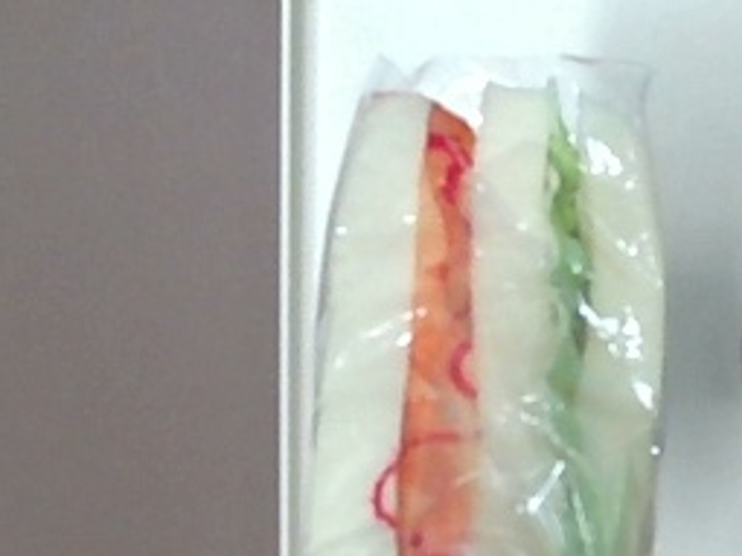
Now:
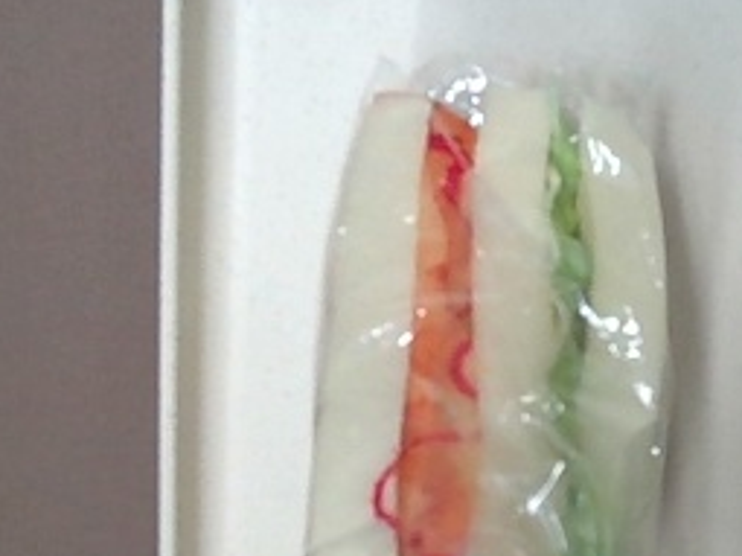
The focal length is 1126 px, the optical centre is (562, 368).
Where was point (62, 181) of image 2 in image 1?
[218, 209]
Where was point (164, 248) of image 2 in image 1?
[279, 246]
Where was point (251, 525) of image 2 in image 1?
hidden
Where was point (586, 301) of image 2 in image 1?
moved
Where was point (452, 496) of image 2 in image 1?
moved
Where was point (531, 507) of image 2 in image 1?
moved
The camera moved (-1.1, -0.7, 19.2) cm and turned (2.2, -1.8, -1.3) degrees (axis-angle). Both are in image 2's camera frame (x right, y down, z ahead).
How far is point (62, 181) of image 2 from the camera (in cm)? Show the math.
Same point in image 1: (218, 209)
Lens distortion: small
Corrected for the turn = (218, 209) rotated by (-2.2, 1.8, 1.3) degrees = (261, 247)
Parallax in x = 261 - 62 = 199 px
Pixels from centre = 261 - 562 = -301 px
Depth = (focal length * move right - pixels from centre * move ahead) / parallax = (1126 * (-1.1) - (-301) * 19.2) / 199 = (-1238.6 - (-5779.2)) / 199 = 4540.6 / 199 = 22.8 cm
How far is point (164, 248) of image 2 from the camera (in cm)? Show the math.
Same point in image 1: (279, 246)
Lens distortion: small
Corrected for the turn = (279, 246) rotated by (-2.2, 1.8, 1.3) degrees = (320, 284)
Parallax in x = 320 - 164 = 156 px
Pixels from centre = 320 - 562 = -242 px
Depth = (focal length * move right - pixels from centre * move ahead) / parallax = (1126 * (-1.1) - (-242) * 19.2) / 156 = (-1238.6 - (-4646.4)) / 156 = 3407.8 / 156 = 21.8 cm
